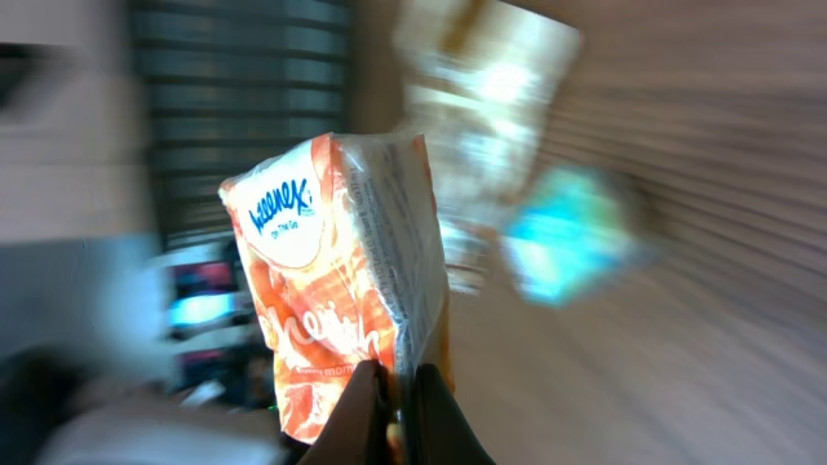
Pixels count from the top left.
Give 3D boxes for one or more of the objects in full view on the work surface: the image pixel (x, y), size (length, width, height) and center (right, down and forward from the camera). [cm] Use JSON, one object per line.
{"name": "blue plastic packet", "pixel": [578, 226], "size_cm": [9.8, 7.1, 3.2], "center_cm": [7.5, 0.6, 24.3]}

